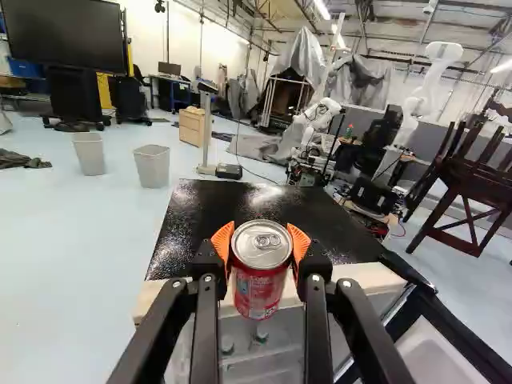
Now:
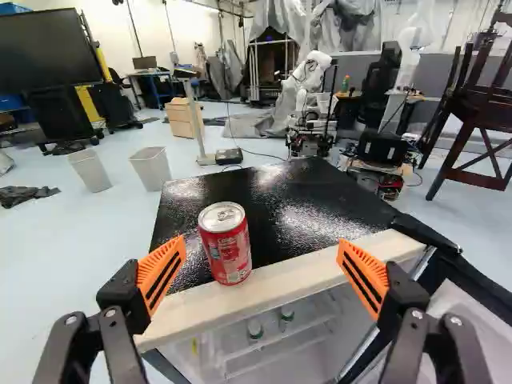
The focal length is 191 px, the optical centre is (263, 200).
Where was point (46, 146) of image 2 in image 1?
[50, 119]
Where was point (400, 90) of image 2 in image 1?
[396, 148]
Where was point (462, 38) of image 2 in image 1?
[456, 115]
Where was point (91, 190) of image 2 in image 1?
[84, 172]
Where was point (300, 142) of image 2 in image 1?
[299, 173]
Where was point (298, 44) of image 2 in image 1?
[313, 88]
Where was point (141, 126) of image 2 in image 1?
[149, 124]
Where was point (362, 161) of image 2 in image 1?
[353, 202]
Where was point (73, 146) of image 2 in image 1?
[77, 126]
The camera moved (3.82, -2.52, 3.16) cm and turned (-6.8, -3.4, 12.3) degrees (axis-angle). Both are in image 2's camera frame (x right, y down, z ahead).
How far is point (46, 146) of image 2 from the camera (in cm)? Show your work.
In image 1: (50, 119)
Lens distortion: too large to triangulate
Depth ≈ 330.1 cm
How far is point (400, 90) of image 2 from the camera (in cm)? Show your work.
In image 1: (396, 148)
Lens distortion: small
Corrected for the turn = (396, 148) rotated by (6.8, 3.4, -12.3) degrees = (403, 88)
Shift in x = 403 - 400 = 3 px, too small to triangulate
Depth ≈ 143.6 cm
